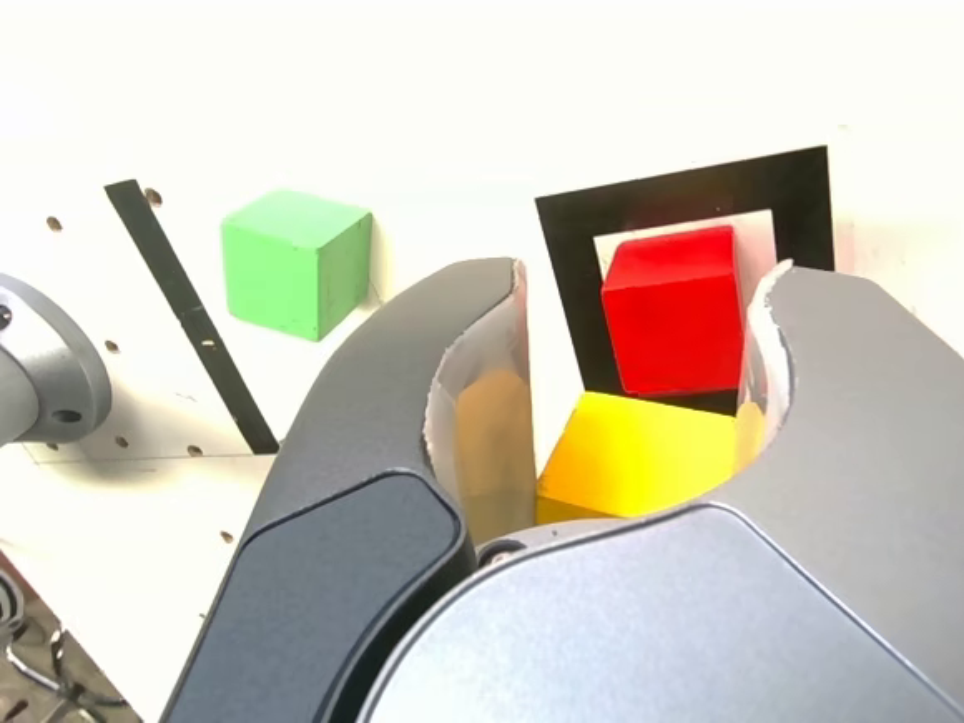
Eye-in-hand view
Estimate the width of the red cube @ (670, 290): is it above 1.7 cm? Write 1 for yes and 0 for no.
Answer: 1
Is the green cube @ (293, 248) wider than what fits between fingers that open to 3 cm? Write 1 for yes and 0 for no.
Answer: 1
In camera-relative terms, what left/right, up/down and forward/back movement carries the red cube @ (670, 290) to the position of the straight black strip @ (127, 198)?
Answer: left by 21.8 cm, then up by 4.5 cm, then forward by 8.8 cm
which way does the green cube @ (293, 248) need to move to get to the straight black strip? left or right?
Answer: left
